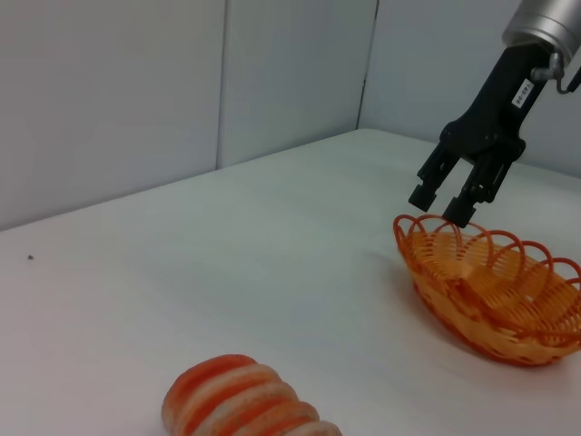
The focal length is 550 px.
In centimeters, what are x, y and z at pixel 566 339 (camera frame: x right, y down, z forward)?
(18.1, 7.6, 35.7)

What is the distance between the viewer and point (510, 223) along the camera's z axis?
61.6cm

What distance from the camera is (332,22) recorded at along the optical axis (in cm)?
80.6

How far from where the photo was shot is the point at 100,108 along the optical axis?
0.508 metres

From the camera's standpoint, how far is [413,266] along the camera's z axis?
16.64 inches

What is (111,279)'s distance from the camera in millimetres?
414

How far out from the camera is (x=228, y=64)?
639 mm

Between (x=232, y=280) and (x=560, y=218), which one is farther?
(x=560, y=218)

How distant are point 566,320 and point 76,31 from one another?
1.454 ft

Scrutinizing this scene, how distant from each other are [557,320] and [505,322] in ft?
0.250

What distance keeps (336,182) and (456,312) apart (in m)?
0.332

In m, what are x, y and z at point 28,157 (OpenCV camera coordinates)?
(-0.212, -0.052, 0.464)

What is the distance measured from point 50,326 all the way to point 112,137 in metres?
0.231

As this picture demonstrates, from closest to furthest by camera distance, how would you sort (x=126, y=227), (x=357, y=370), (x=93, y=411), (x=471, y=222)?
(x=93, y=411)
(x=357, y=370)
(x=126, y=227)
(x=471, y=222)

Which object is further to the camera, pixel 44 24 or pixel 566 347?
pixel 44 24

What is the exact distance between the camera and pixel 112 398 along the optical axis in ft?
0.983

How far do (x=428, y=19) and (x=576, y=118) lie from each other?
26.8cm

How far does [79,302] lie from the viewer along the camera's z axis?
0.381 metres

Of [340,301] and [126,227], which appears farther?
[126,227]

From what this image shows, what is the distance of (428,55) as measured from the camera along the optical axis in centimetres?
89.1

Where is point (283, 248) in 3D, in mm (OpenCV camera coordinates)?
(-1, 25, 495)

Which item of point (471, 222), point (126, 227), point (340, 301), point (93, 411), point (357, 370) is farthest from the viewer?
point (471, 222)

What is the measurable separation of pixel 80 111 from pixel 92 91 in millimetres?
21
